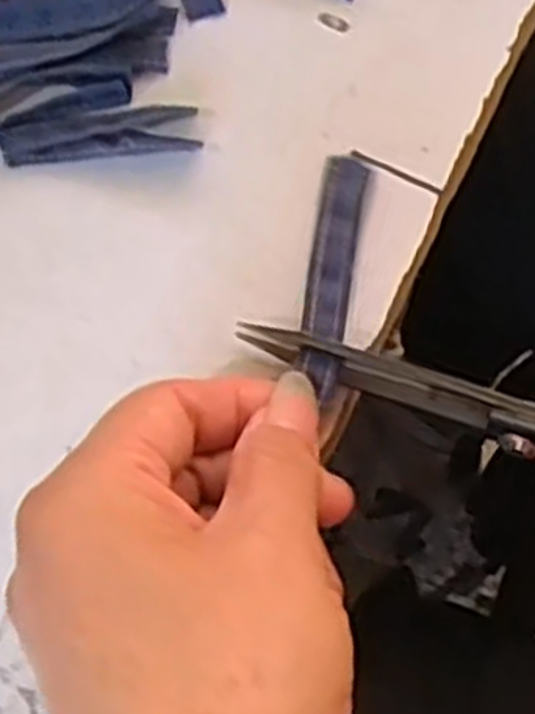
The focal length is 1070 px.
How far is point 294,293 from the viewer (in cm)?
29.3

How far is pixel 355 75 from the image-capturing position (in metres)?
0.30

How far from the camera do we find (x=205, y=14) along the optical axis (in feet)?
1.01

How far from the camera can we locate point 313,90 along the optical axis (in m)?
0.30

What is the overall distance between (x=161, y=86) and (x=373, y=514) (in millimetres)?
792

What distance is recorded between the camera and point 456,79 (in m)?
0.30

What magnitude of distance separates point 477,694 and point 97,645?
53.4 centimetres

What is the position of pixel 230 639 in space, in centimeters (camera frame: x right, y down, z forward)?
(-0.6, 5.1, 19.9)

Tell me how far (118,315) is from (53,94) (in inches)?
2.61

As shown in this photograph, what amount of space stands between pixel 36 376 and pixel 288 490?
0.09 metres

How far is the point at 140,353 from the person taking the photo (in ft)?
0.96

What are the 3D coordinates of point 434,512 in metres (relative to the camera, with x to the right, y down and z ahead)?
(0.163, 0.151, 1.041)

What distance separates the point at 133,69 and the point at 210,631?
17.0 centimetres

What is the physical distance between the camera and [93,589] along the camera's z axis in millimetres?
208

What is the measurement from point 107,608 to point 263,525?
3.6 centimetres

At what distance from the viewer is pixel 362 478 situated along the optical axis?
1047mm

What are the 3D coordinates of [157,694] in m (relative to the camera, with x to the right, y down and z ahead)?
(-0.019, 0.060, 0.195)

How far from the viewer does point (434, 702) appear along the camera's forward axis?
654 mm
